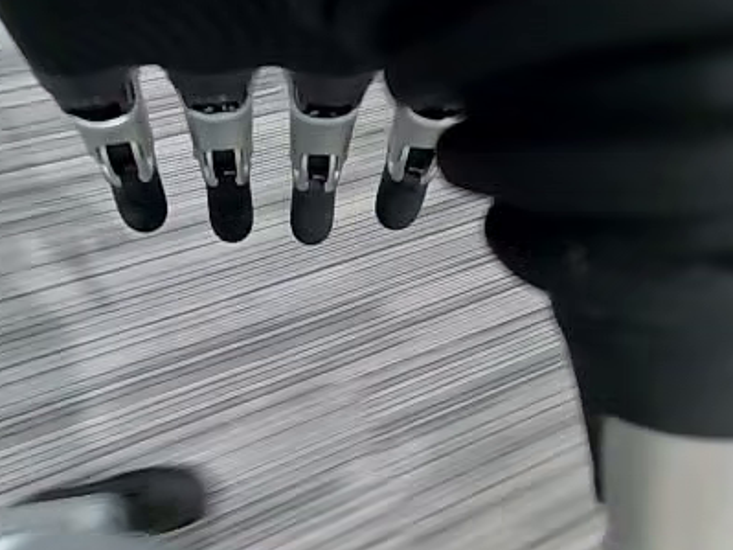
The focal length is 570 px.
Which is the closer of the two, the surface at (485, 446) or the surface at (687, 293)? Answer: the surface at (687, 293)
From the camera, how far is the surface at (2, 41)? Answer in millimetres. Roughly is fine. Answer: 533 mm
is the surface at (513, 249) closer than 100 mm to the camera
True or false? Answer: true
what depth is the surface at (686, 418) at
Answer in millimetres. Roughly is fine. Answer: 80 mm
